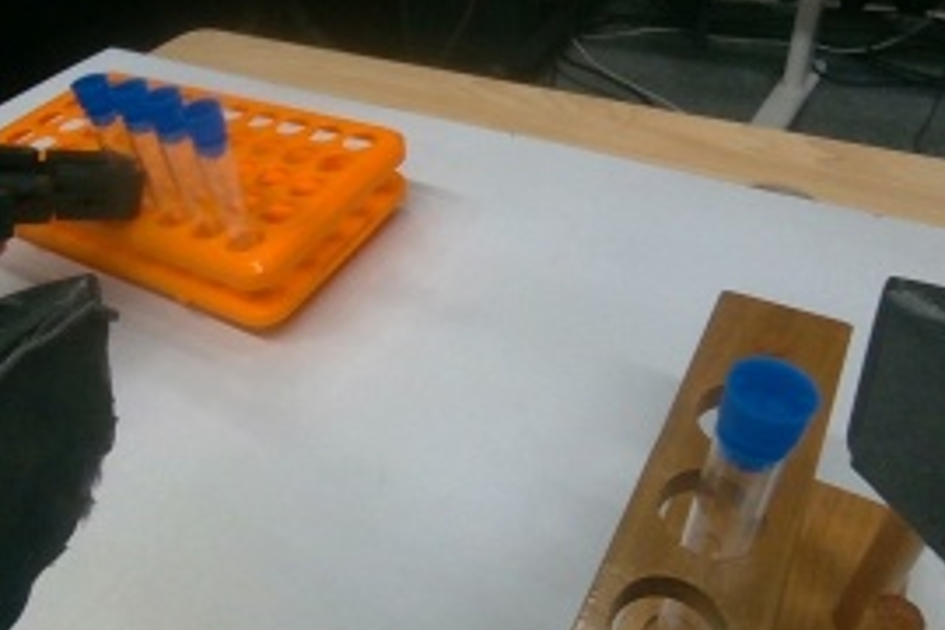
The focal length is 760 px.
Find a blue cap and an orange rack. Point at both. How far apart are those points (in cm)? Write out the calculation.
Blue cap: pixel (771, 393), depth ≈ 14.3 cm
Orange rack: pixel (323, 183), depth ≈ 36.8 cm
Difference in the image plane ≈ 12.4 cm
Depth difference = 36.8 − 14.3 = 22.5 cm
Straight-line distance = √(difference in the image plane² + depth difference²) = √(12.4² + 22.5²) = 25.7 cm
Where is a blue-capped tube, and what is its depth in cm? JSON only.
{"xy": [204, 113], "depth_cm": 29.6}
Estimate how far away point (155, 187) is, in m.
0.353
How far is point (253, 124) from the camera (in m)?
0.433
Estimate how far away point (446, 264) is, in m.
0.381
